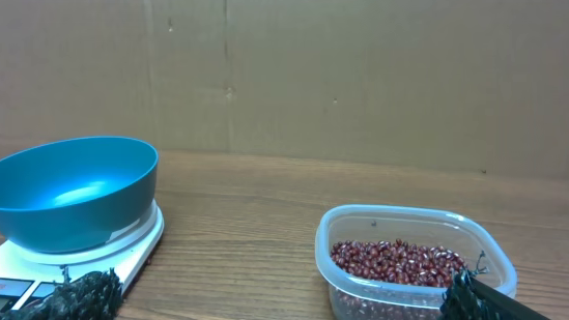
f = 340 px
How far left/right must the TCP travel to sit in line with the blue bowl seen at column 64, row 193?
Left: 0.266m

Is the white scale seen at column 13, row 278 left or right of the gripper, and by how much?
Left: 0.254m

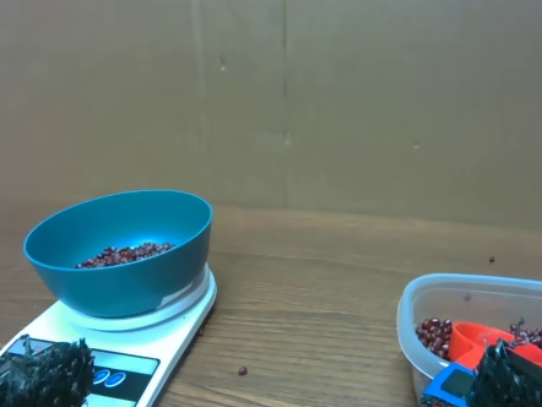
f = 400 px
How far left/right must the TCP travel to sit in line with the orange scoop?
Right: 0.143m

Is the blue bowl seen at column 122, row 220 left or right of the gripper, and by how much?
Left: 0.187m

